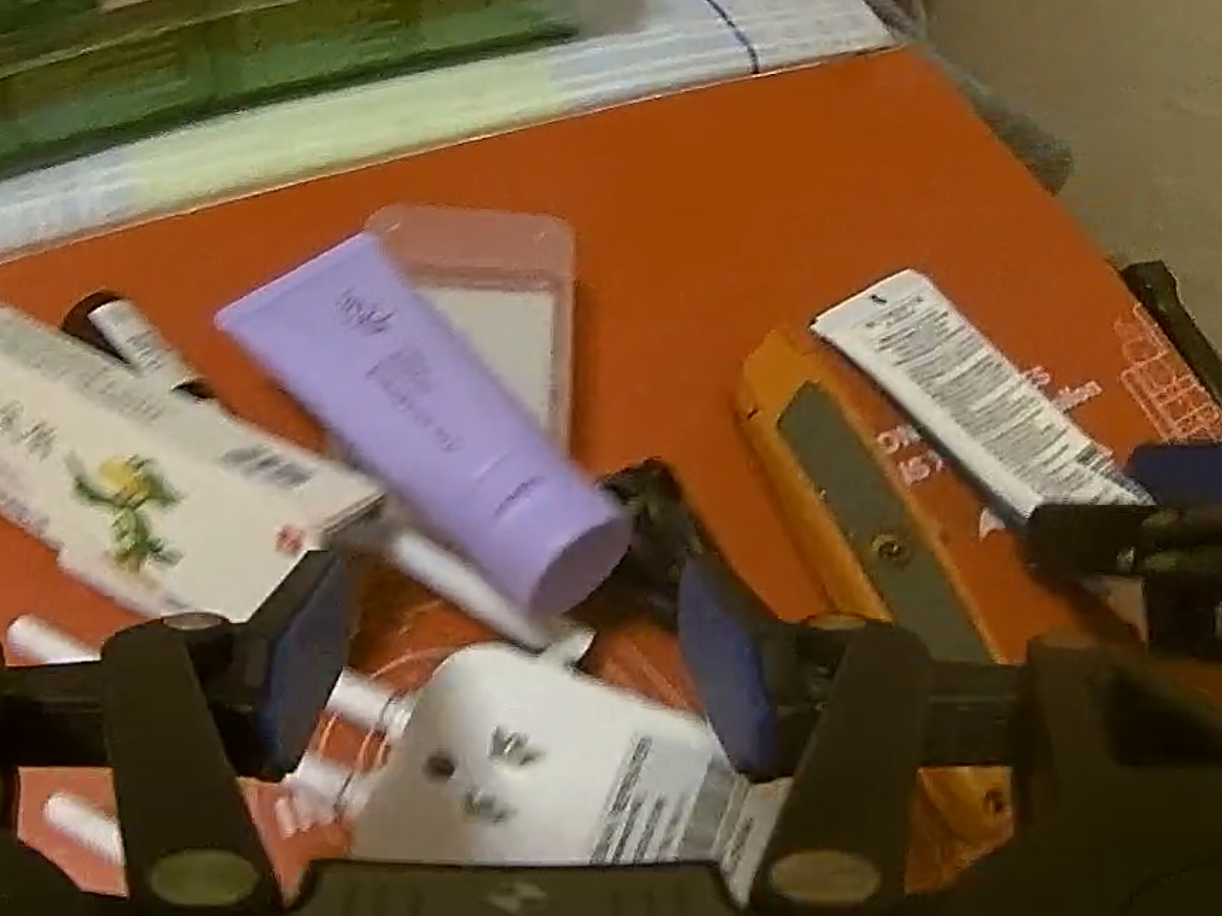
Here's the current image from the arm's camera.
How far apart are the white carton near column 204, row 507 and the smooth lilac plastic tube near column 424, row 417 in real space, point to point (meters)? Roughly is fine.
about 0.05 meters
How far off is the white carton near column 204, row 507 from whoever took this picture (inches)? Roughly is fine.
about 8 inches
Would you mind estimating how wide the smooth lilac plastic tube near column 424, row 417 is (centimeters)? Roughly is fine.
about 3 centimeters
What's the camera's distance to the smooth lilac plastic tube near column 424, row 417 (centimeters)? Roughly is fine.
about 22 centimeters
